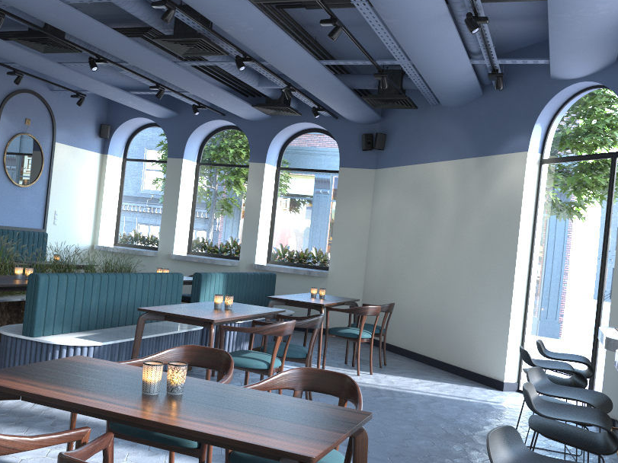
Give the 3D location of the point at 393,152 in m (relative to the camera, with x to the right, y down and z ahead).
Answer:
(1.26, -1.18, 10.19)

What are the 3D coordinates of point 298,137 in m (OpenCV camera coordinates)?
(-0.19, -1.62, 11.64)

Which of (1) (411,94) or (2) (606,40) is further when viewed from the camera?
(1) (411,94)

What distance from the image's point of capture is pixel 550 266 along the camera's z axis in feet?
24.3

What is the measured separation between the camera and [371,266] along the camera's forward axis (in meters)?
10.4

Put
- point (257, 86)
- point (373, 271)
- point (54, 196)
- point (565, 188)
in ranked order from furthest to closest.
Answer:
point (54, 196) → point (373, 271) → point (257, 86) → point (565, 188)

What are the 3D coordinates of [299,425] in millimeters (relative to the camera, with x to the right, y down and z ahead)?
(-33, 682, 2371)

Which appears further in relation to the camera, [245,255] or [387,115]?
[245,255]

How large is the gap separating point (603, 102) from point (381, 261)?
4107 mm

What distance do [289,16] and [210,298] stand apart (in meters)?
3.29

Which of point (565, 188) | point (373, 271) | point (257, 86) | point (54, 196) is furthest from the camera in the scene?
point (54, 196)

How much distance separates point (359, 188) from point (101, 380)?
8253mm

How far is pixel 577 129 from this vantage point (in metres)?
7.29

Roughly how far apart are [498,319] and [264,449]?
20.1ft

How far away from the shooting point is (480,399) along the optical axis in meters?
6.97

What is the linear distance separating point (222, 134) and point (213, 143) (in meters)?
0.24

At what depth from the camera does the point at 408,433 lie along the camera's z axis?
209 inches

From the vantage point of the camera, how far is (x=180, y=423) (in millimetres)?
2230

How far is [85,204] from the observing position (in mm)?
12084

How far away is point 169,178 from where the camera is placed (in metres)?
11.9

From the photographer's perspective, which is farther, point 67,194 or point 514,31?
point 67,194

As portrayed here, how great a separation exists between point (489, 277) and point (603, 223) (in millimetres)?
1517

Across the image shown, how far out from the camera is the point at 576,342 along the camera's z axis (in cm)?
699
